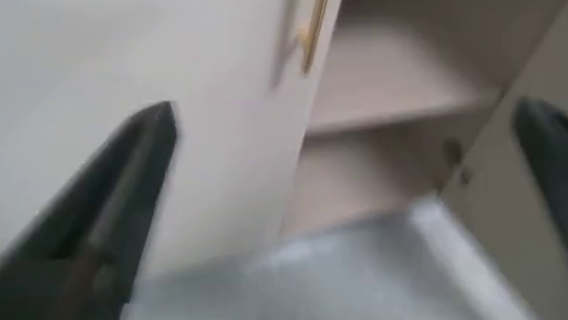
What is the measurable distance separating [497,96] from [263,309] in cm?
58.3

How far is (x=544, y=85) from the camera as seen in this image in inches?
24.54

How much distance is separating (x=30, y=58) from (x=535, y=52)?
1.995 feet

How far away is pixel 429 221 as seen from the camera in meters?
1.124

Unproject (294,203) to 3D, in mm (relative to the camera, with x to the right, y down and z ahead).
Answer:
(22, 77, 855)

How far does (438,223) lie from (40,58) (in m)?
0.955

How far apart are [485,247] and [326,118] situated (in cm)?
42.9

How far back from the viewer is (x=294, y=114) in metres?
0.550

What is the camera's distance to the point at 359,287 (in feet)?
3.251

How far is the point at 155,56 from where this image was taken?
42.0 centimetres

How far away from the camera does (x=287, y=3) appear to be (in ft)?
1.371

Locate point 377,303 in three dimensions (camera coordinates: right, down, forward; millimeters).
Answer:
(197, 296, 973)

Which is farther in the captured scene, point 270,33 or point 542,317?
point 542,317

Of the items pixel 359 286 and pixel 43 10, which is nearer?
pixel 43 10

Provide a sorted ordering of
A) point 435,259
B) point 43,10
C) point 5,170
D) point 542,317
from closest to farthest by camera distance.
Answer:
point 43,10 < point 5,170 < point 542,317 < point 435,259

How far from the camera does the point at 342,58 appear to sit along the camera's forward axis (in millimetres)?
718

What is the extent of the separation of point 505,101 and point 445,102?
10.1 cm

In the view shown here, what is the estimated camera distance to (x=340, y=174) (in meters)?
0.912

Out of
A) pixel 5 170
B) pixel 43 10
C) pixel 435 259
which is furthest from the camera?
pixel 435 259

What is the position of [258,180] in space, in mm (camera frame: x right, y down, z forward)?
(-32, 26, 642)

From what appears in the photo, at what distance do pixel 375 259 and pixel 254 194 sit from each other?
1.561 ft

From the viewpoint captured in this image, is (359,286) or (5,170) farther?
(359,286)

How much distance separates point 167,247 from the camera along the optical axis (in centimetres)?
71.6
